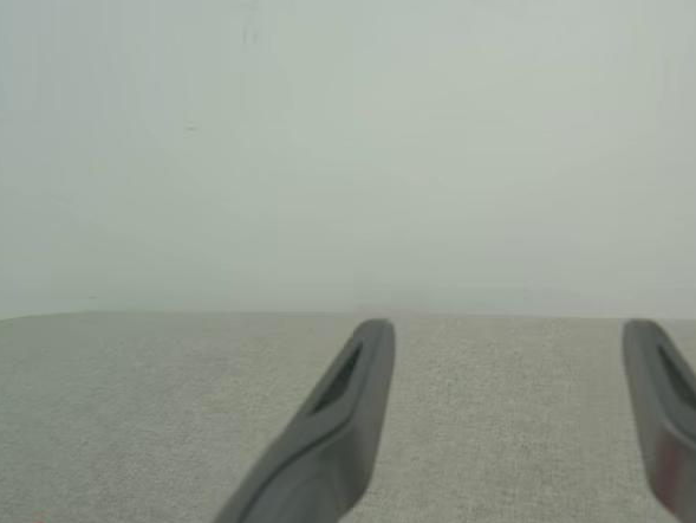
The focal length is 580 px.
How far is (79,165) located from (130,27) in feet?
0.693

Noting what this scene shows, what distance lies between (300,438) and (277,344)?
470 mm

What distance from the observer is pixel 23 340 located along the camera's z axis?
2.248ft

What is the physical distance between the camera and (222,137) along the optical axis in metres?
0.750

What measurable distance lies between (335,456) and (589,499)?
0.864ft

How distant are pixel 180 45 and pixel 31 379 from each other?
0.385 m

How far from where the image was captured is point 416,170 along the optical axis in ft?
2.157

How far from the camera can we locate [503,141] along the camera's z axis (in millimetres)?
601

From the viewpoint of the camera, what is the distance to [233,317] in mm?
637

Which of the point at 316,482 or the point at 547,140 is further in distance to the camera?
the point at 547,140

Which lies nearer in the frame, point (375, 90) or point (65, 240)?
point (375, 90)

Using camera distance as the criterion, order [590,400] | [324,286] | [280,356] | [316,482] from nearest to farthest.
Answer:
[316,482] → [590,400] → [280,356] → [324,286]

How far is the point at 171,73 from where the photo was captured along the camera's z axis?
745 millimetres

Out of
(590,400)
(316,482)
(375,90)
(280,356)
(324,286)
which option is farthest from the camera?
(324,286)

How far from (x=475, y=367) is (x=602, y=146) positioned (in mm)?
286

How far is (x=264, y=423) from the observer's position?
0.426 meters

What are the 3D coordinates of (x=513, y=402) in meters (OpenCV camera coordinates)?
(0.111, 0.096, 0.378)

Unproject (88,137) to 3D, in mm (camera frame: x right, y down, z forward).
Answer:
(-318, -154, 839)

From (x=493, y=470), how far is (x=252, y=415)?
0.189 metres

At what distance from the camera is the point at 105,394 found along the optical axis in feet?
1.702

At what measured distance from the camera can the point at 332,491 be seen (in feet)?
0.253

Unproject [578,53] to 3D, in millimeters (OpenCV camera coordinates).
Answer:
(219, -203, 535)

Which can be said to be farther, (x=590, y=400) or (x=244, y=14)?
(x=244, y=14)
